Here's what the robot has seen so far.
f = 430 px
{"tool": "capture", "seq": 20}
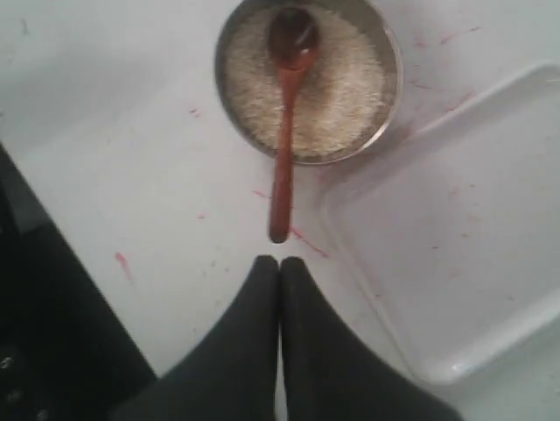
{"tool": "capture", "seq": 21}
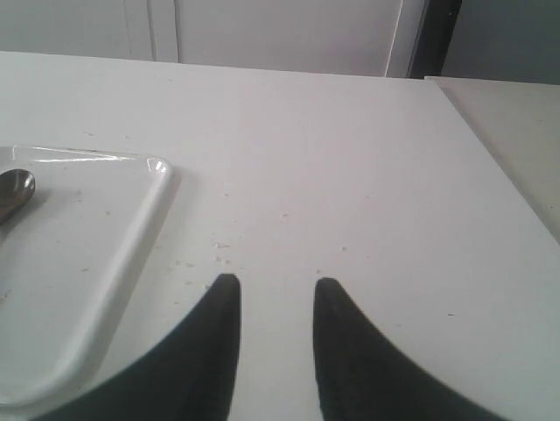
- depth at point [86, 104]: 22.8 inches.
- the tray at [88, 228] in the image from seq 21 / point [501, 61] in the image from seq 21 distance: 31.9 inches.
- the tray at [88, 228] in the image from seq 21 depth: 14.8 inches.
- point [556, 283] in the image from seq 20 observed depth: 14.7 inches.
